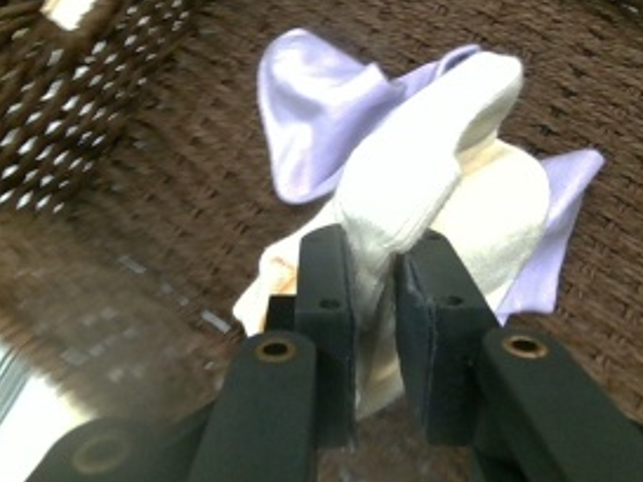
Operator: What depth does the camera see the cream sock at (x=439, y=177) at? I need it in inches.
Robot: 4 inches or so.
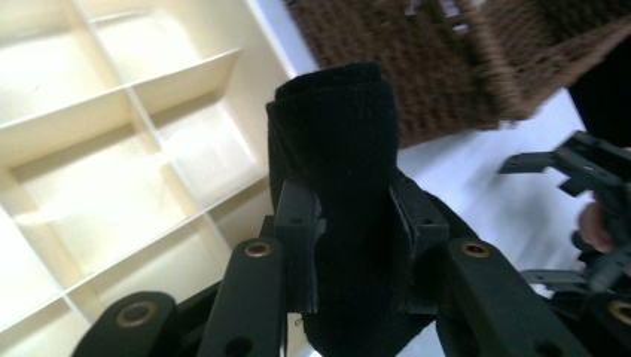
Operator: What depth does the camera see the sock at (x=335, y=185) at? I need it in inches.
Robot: 3 inches or so.
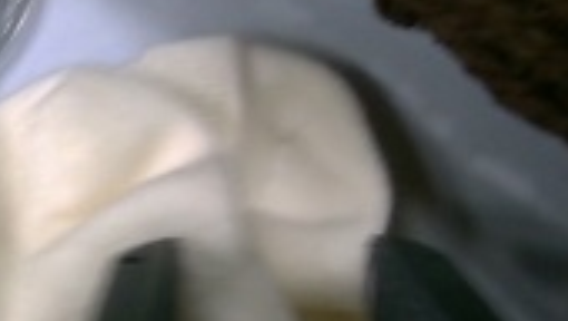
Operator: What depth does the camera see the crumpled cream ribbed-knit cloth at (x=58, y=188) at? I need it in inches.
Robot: 4 inches or so.
